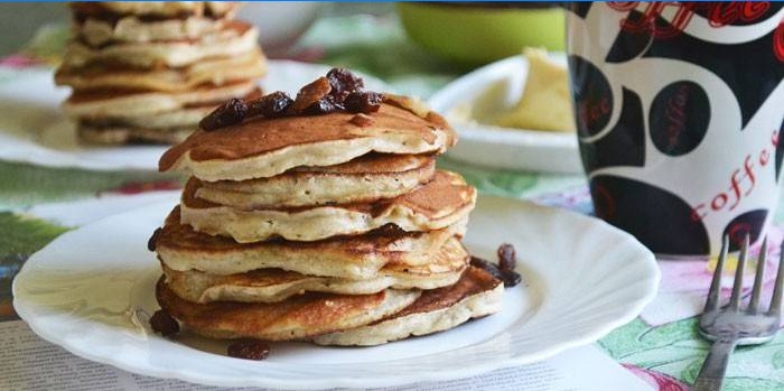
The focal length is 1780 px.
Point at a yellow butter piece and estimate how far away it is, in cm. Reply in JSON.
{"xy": [542, 98], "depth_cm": 81.8}
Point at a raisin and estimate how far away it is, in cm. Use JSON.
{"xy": [225, 114], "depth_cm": 57.4}
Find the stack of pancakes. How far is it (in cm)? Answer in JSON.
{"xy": [322, 230], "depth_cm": 54.6}
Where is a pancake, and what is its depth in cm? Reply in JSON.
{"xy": [299, 253], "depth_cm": 54.7}
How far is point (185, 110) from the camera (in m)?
0.810
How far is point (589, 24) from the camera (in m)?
0.661
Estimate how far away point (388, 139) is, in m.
0.551
